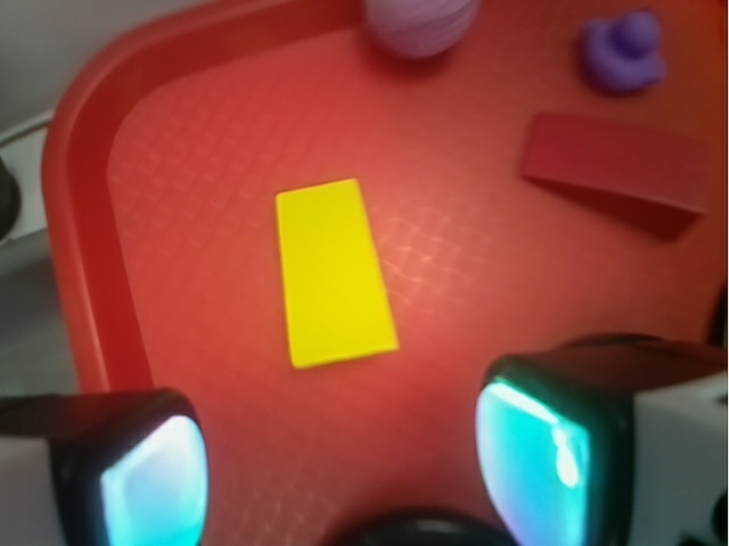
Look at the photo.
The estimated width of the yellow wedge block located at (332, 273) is 3 centimeters.
